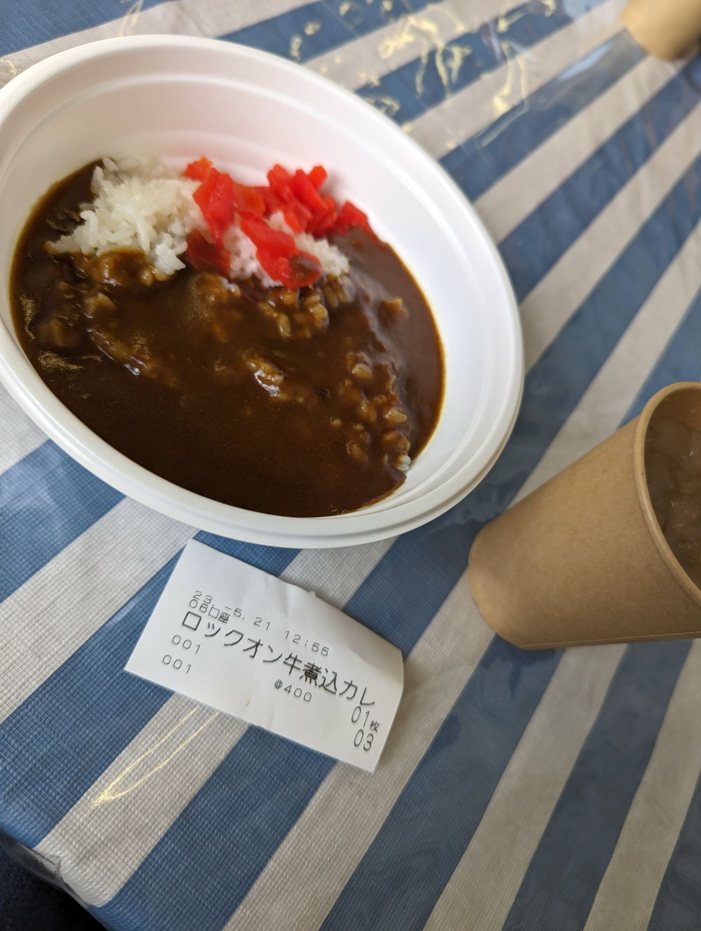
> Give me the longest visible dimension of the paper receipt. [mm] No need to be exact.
approximately 67 millimetres
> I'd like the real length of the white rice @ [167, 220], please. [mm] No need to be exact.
approximately 82 millimetres
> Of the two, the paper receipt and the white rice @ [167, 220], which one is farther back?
the white rice
